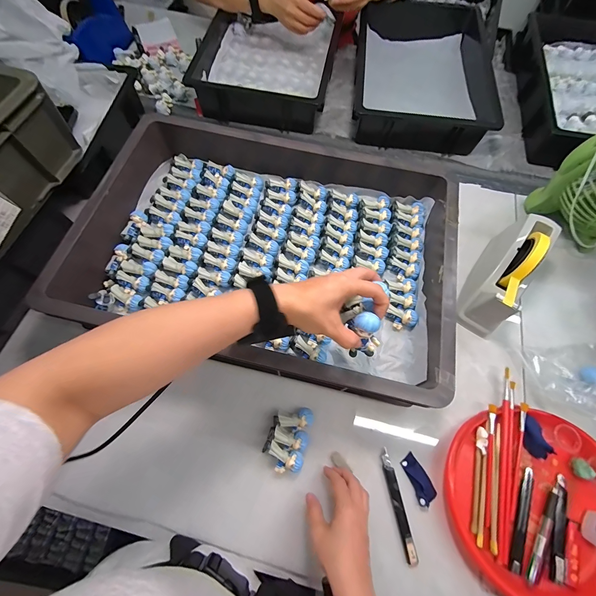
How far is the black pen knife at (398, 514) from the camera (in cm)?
41.7
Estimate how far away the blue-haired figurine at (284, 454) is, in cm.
42.6
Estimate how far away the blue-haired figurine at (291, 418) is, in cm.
44.3
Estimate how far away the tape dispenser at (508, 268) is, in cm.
50.1
